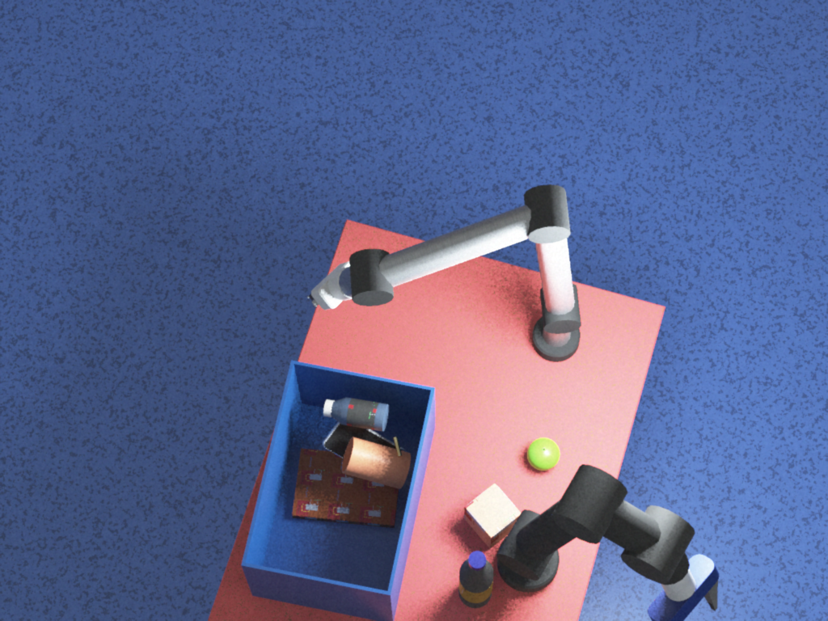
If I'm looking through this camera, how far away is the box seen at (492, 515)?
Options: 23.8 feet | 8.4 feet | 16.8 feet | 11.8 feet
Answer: 11.8 feet
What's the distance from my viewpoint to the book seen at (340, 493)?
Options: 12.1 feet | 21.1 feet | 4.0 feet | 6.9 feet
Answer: 12.1 feet
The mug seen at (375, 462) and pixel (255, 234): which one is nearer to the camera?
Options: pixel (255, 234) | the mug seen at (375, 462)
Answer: the mug seen at (375, 462)
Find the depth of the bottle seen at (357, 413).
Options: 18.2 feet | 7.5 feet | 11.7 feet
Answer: 11.7 feet
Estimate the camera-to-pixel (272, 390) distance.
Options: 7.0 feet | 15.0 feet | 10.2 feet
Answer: 15.0 feet
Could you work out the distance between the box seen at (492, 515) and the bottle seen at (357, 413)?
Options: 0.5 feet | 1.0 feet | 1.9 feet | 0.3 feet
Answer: 1.0 feet
